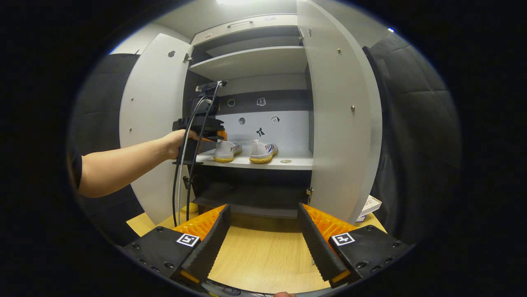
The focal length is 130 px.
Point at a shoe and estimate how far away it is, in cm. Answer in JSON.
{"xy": [264, 151], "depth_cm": 38.7}
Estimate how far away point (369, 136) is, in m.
0.09
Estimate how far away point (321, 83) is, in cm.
22.4
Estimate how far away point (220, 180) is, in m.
0.66
